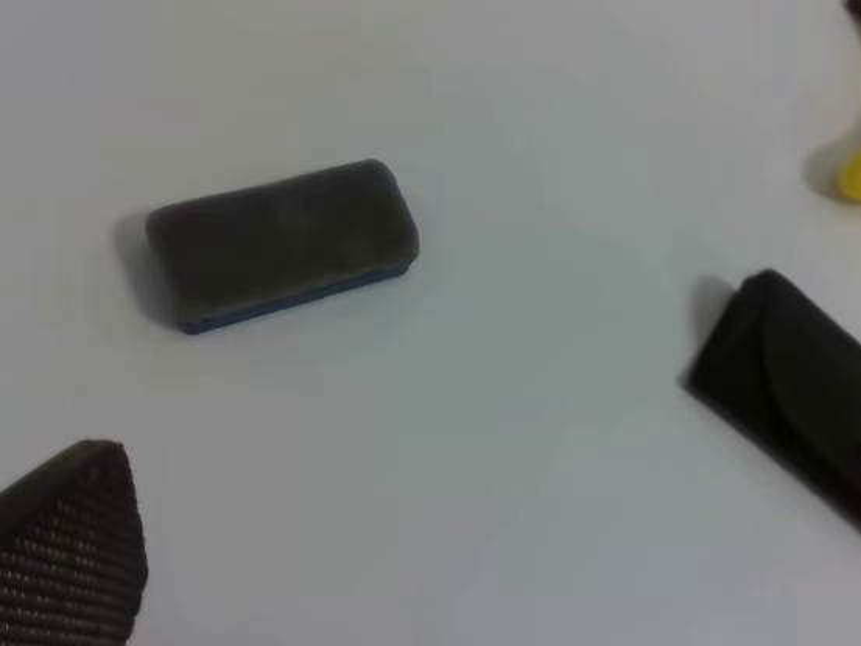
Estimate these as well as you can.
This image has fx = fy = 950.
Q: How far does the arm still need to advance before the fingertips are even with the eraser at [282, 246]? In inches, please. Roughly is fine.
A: 11 inches
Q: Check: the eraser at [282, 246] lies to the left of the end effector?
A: yep
